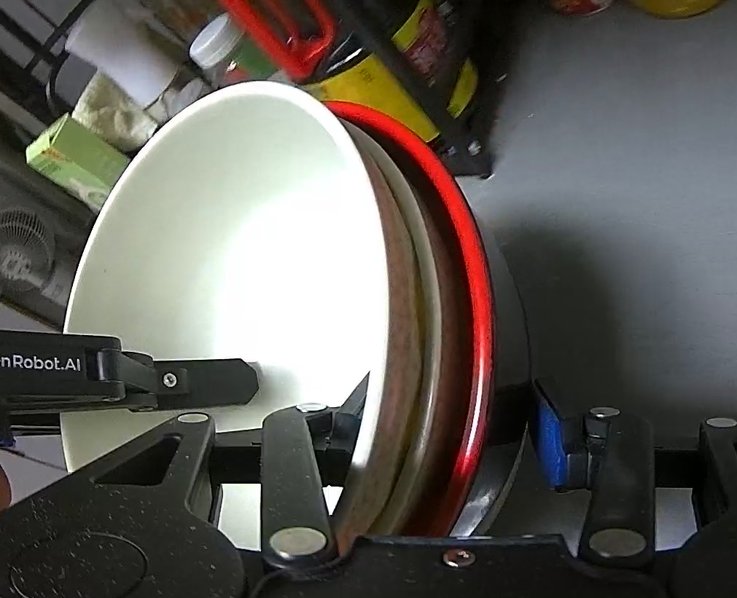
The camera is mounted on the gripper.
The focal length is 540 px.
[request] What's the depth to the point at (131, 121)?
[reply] Roughly 20.2in.
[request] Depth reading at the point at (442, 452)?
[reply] Roughly 4.2in.
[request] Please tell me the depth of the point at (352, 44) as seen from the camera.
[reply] Roughly 10.4in.
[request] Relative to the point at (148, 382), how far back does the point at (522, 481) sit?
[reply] Roughly 2.9in.
